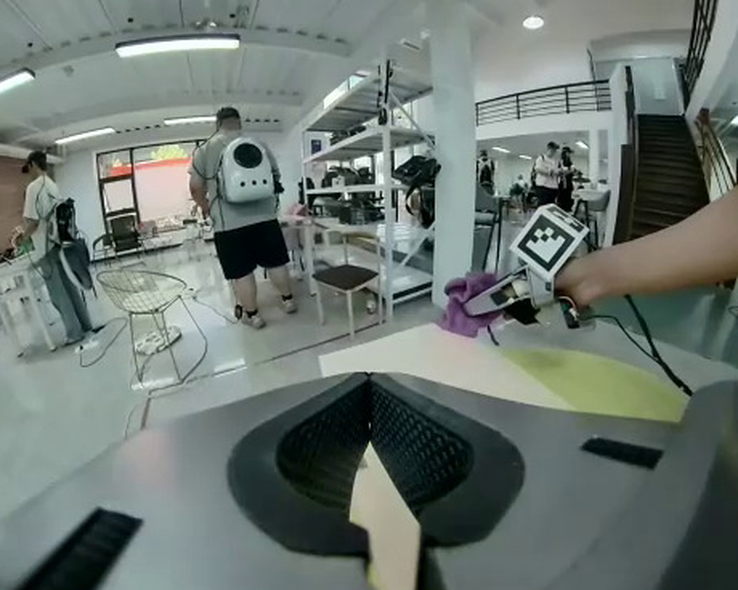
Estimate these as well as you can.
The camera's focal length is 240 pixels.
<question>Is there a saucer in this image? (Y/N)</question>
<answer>N.</answer>
<question>I want the depth gap: how far behind the board at (427, 361) is pixel (559, 71)? Measure in m. Don't guess: give "NOT_FOUND" if it isn't shown.</question>
<answer>3.31</answer>
